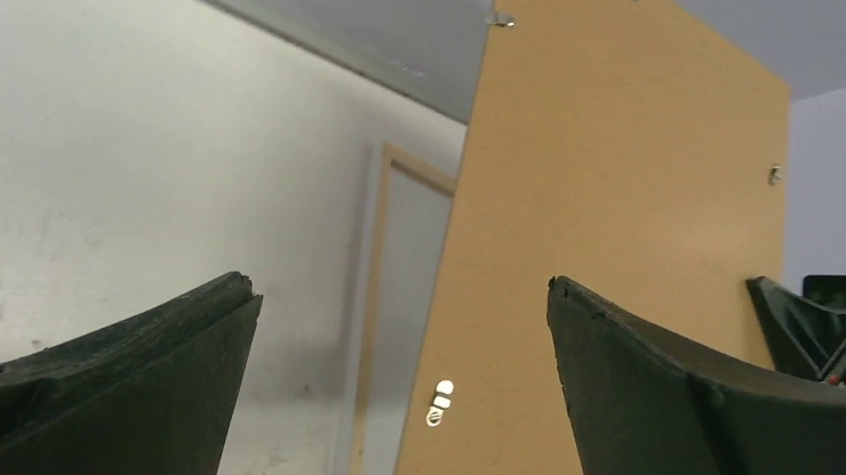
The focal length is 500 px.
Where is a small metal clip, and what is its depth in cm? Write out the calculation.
Location: (444, 389)
Edges: (432, 426), (448, 381)
Span in the image = sqrt((448 - 432)^2 + (426 - 381)^2) = 48 px
Real span: about 2.3 cm
Distance from the camera = focal length * real span / span in the image = 500 * 2.3 / 48 = 24.0 cm
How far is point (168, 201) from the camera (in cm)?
39.3
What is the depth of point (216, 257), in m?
0.414
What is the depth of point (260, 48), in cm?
48.8
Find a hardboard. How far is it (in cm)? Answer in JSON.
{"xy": [619, 195], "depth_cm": 31.7}
